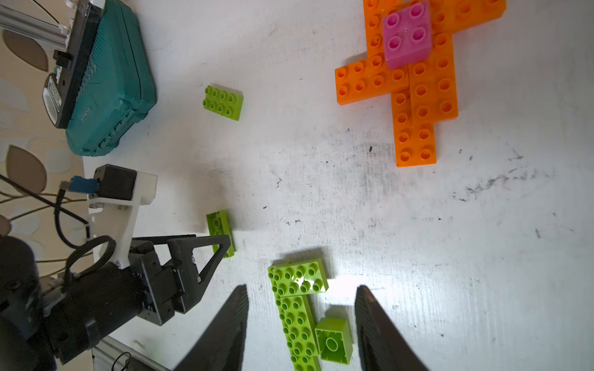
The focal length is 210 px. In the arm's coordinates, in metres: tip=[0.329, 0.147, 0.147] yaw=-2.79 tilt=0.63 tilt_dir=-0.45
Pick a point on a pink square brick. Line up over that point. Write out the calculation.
Pink square brick: at (406, 35)
Going straight down, the gripper lands at: (363, 229)
Offset right in the image ≈ 0.039 m
Offset up in the image ≈ 0.158 m
Image right, in the arm's axes = (cos(yaw), sin(yaw)) = (cos(-2.79), sin(-2.79)) = (-0.939, -0.344)
Image up, in the arm's axes = (-sin(yaw), cos(yaw)) = (0.344, -0.939)
Move = offset right * image right + offset up * image up = 0.039 * (-0.939, -0.344) + 0.158 * (0.344, -0.939) = (0.018, -0.162) m
Target = tip + move = (0.329, 0.147) + (0.018, -0.162) = (0.347, -0.015) m
Length of the move = sqrt(0.018^2 + (-0.162)^2) = 0.163 m
Lined up to begin with (within 0.02 m)? 0.163 >= 0.02, so no
